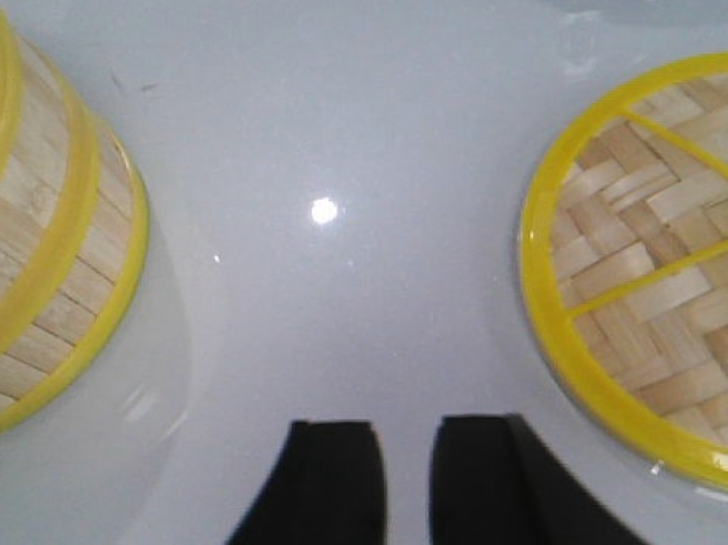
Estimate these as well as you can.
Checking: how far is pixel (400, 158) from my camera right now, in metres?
0.411
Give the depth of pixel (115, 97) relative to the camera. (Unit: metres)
0.465
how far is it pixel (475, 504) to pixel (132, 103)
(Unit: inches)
16.5
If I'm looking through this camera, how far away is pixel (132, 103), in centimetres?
46.1
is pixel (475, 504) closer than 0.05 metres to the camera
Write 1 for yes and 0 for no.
0
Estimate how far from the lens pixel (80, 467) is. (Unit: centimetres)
37.0
